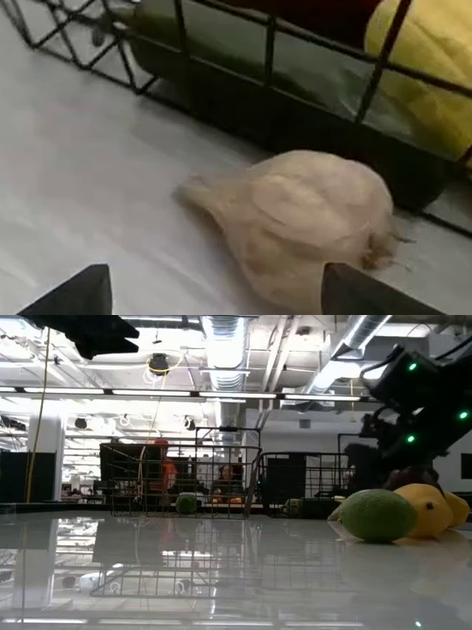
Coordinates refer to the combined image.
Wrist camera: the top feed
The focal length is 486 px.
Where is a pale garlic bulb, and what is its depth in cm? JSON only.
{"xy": [301, 221], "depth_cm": 13.9}
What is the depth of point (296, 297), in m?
0.14
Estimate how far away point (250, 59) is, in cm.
16.9
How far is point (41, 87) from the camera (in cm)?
22.3
